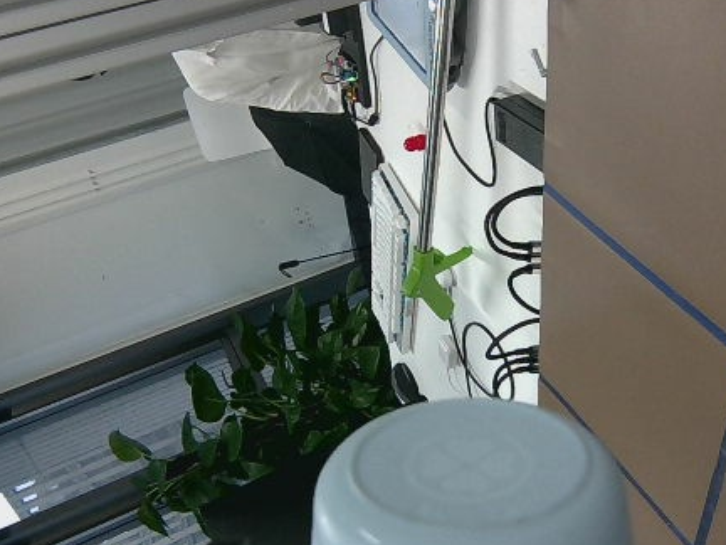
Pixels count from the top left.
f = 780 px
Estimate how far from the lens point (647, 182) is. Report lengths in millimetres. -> around 525 mm
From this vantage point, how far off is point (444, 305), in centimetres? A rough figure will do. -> around 107 cm
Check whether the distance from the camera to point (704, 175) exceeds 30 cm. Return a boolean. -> true
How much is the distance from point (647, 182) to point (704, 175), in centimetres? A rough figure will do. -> around 6 cm
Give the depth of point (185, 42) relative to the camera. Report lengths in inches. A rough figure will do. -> around 17 in
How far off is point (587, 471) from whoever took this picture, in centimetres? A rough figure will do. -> around 13 cm
